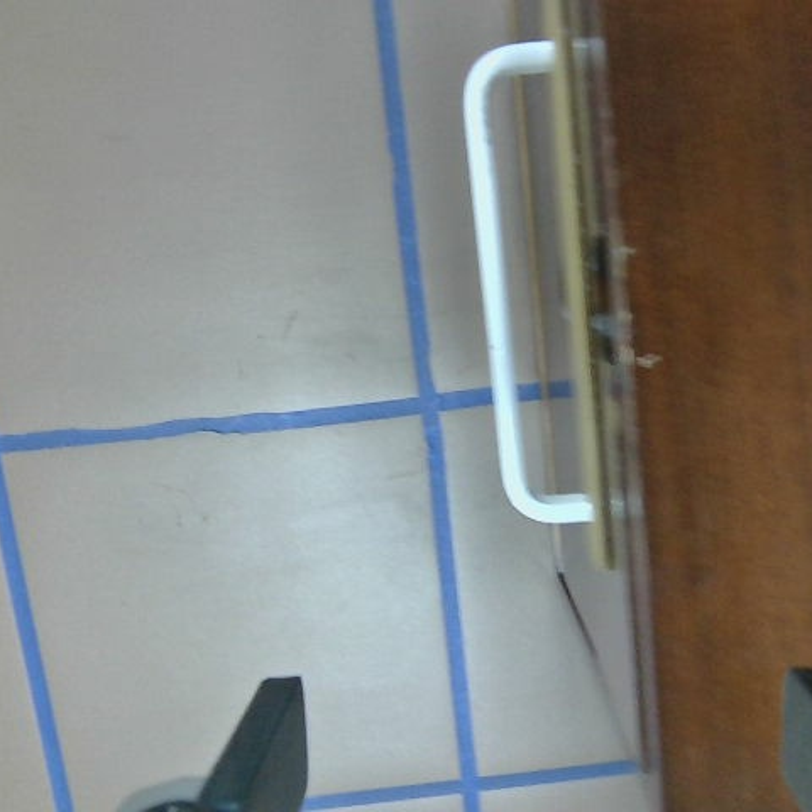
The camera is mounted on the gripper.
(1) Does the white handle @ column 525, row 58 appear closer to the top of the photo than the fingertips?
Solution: Yes
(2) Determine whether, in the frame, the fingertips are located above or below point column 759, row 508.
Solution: Below
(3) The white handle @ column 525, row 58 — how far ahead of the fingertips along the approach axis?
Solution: Roughly 121 mm
